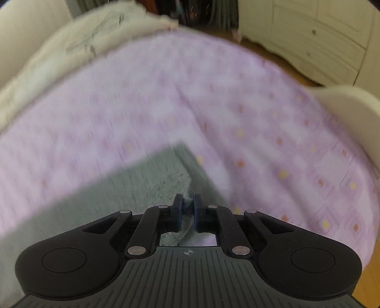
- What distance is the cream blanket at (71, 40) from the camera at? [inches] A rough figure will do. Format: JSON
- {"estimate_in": 27}
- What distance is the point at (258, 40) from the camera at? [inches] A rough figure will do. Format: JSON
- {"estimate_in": 55}
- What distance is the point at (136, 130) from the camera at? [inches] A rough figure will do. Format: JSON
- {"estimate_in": 11}
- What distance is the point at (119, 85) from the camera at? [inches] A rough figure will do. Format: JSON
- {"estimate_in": 15}
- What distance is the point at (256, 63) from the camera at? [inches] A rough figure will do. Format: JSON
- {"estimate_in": 14}
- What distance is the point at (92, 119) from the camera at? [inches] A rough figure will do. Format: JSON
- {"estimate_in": 13}
